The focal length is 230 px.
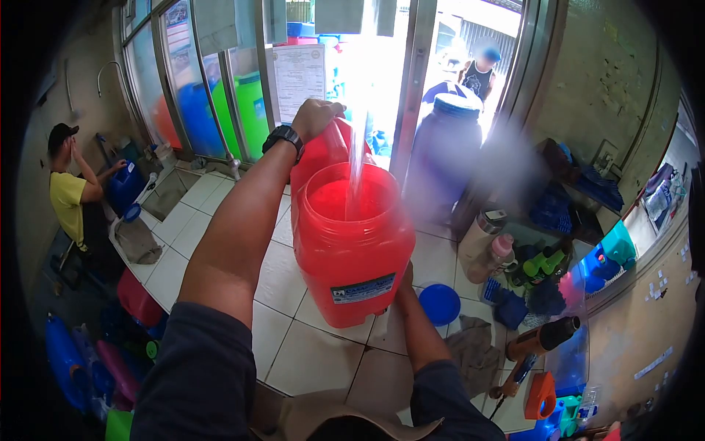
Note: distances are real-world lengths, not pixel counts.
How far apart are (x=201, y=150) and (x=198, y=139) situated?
65 mm

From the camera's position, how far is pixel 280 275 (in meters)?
0.613

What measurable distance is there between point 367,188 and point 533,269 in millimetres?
608

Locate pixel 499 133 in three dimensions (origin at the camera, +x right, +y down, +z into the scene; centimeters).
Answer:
(34.9, -21.9, 47.3)

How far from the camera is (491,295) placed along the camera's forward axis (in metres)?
0.581

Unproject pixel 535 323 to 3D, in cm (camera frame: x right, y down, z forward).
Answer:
(55.7, 33.8, 50.9)

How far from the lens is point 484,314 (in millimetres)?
544

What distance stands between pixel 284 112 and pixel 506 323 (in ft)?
3.181

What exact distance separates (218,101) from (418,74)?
868 mm

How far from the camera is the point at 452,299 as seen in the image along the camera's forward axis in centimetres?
53.9

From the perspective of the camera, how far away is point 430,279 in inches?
24.86

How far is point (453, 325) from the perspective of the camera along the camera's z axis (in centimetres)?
53.4

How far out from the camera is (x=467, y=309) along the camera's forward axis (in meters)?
0.558

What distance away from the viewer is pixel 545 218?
0.408m

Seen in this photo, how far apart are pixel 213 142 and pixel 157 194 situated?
0.512 m

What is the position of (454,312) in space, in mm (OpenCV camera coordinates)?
(244, 249, 534)

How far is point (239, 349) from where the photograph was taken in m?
0.135
